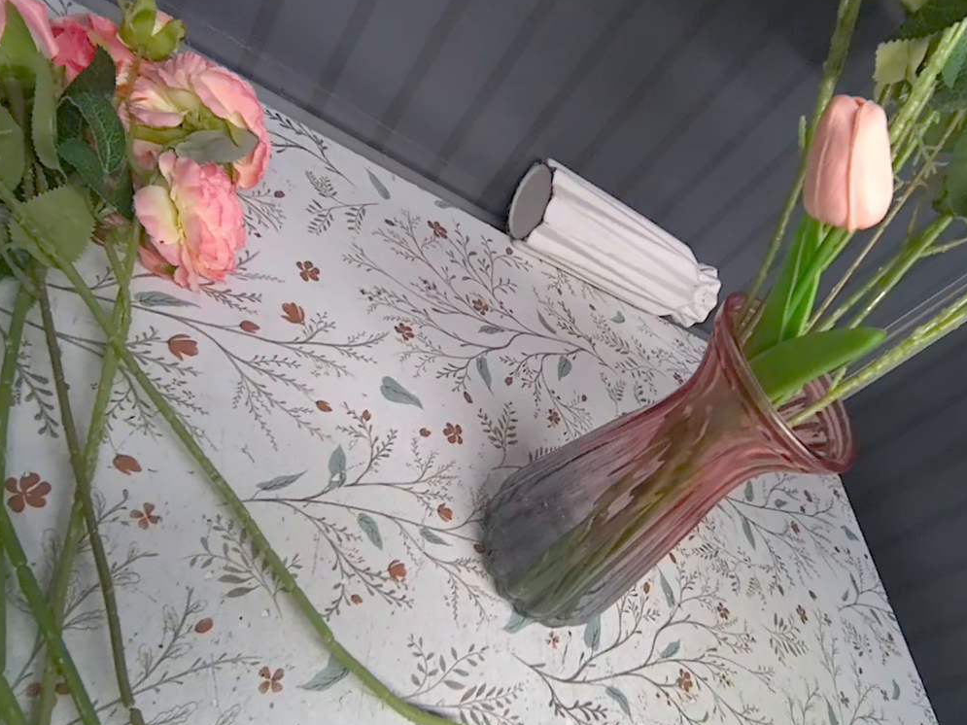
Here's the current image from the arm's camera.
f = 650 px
Prompt: Where should a highlight box go to cover the pink bloom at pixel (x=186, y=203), left or right?
Response: left

Prompt: Cropping away the lower part of the picture bit by bit, which of the vase or the pink bloom is the last to remain?
Response: the pink bloom

Prompt: Drawing a vertical line through the pink bloom, how many of the vase and the pink bloom lie strictly to its left in the picture: none or one?
Response: none

